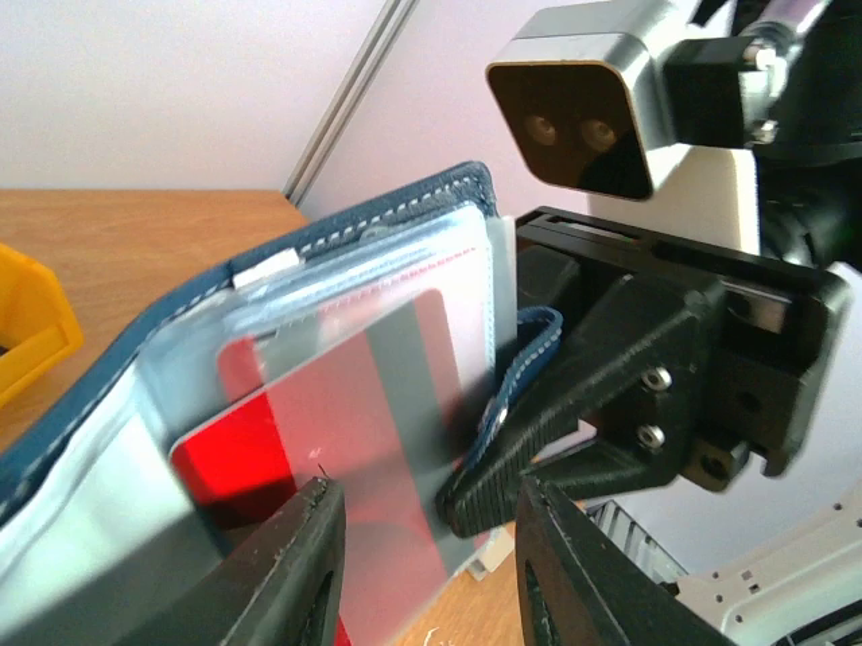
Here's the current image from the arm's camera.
What's the sideways correction so the jaws line up with the wallet, in mm? Tell me briefly.
Maybe 48 mm to the left.
